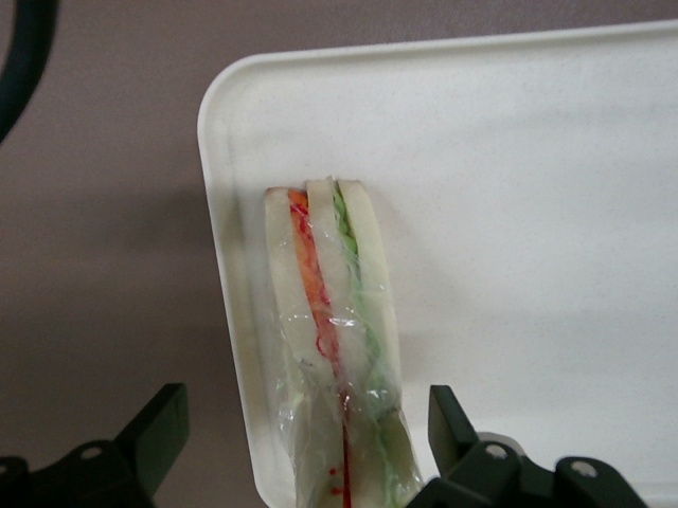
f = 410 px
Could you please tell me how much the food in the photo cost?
Sorry, the photo can't tell me its price.
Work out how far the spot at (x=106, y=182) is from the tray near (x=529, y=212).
approx 21.3 cm
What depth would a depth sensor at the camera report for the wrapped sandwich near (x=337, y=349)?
Roughly 16.1 cm from the viewpoint.
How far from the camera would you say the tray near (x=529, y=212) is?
Maybe 20.0 cm.
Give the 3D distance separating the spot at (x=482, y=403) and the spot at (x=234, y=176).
Just about 18.4 cm.
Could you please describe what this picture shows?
A sandwich in clear plastic wrap lies on a white tray on a brownish surface, with the black jaws of a gripper at the bottom of the view.
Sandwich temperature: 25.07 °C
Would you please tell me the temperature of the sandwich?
25.07 °C
